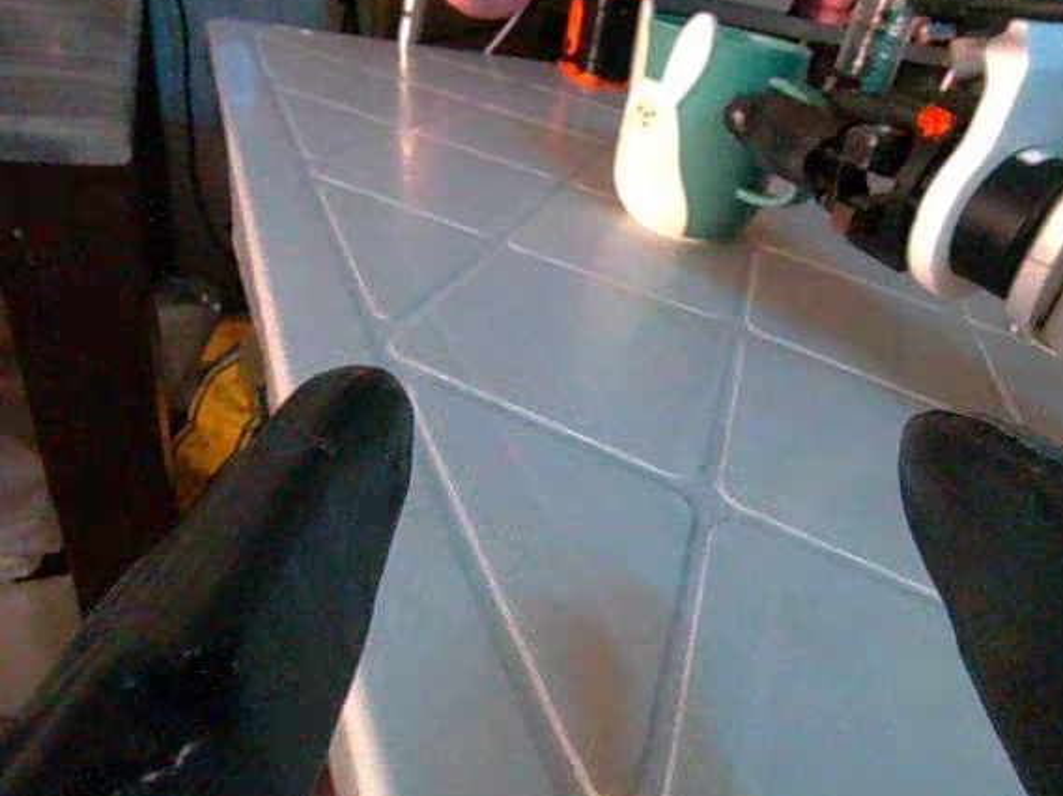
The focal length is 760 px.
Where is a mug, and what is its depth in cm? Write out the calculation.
Position in the image: (701, 122)
Edge pixels: (670, 237), (726, 26)
Size in pixels = √((726 - 670)² + (237 - 26)²) = 218 px
Physical size ≈ 9.6 cm
Depth = focal length × physical size / size in pixels = 760 × 9.6 / 218 = 33.5 cm
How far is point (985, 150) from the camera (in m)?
0.230
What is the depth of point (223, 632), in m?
0.057
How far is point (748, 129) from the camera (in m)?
0.307
